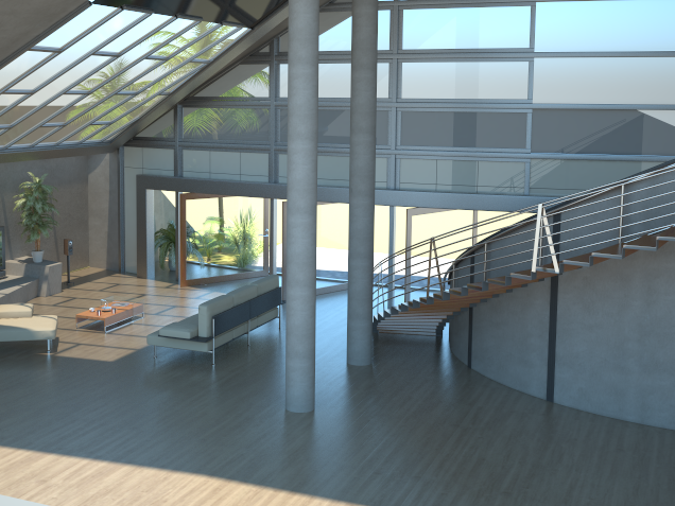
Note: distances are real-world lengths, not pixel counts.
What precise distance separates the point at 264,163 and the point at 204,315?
18.5ft

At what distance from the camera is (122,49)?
577 inches

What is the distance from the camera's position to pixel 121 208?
21.0m

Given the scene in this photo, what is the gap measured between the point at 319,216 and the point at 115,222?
518cm

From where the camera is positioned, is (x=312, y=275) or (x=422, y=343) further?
(x=422, y=343)

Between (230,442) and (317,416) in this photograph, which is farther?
(317,416)

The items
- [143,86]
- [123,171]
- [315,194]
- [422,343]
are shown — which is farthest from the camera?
[123,171]

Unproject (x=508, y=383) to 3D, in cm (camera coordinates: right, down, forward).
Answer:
(237, 180, 1338)

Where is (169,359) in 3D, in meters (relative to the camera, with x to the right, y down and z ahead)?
(-2.57, 1.62, 14.34)

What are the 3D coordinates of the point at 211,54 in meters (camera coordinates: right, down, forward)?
(-2.35, -3.70, 17.30)

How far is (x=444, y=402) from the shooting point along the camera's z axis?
1265 centimetres

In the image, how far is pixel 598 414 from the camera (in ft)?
40.5

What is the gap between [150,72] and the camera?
54.4 feet

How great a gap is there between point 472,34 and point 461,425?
7.98 meters

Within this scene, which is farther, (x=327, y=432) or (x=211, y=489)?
(x=327, y=432)

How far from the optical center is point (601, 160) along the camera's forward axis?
16.7 metres

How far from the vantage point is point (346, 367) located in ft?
46.4

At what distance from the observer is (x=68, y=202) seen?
20.8 metres

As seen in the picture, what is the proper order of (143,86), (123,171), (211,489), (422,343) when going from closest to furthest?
1. (211,489)
2. (422,343)
3. (143,86)
4. (123,171)

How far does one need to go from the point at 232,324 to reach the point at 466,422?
429 cm

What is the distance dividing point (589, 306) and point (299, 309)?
12.1 feet

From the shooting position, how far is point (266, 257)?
68.9 ft

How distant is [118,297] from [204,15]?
537 centimetres
